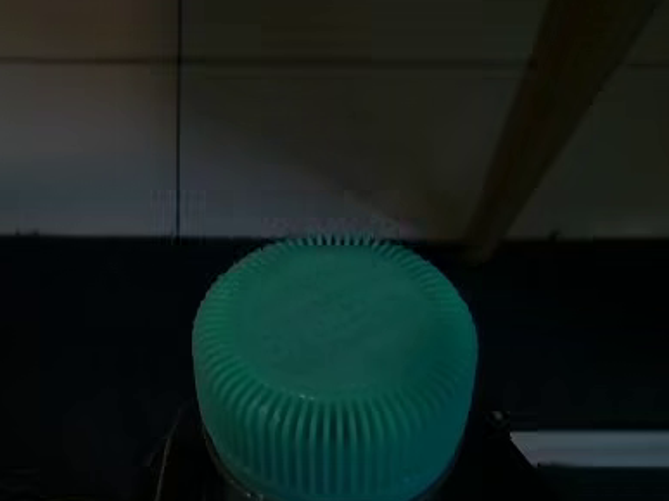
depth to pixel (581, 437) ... 62 cm
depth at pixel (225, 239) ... 64 cm
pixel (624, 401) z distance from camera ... 63 cm
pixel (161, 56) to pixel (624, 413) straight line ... 53 cm
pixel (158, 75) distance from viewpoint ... 66 cm
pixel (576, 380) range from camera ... 63 cm
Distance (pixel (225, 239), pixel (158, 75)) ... 17 cm
